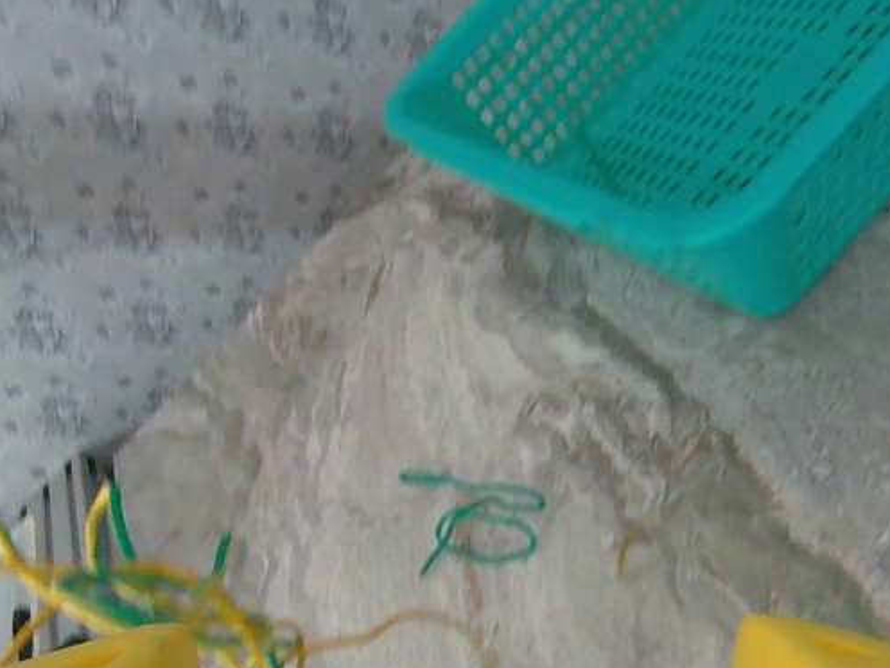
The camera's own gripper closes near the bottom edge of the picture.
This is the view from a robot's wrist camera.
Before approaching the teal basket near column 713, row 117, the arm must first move 6 in to the right and 2 in up.
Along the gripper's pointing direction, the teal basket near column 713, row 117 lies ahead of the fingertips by 14 in.
